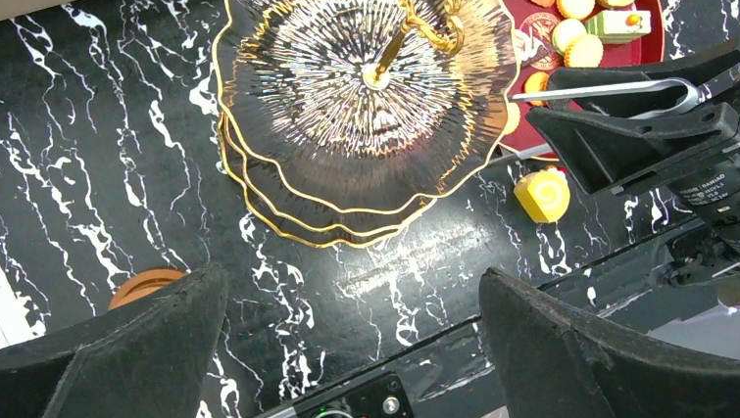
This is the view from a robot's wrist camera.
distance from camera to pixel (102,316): 3.7 in
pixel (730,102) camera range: 10.7 in
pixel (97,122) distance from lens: 17.4 in
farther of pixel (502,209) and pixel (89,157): Pixel (502,209)
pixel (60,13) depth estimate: 17.0 in
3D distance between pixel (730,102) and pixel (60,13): 23.1 in
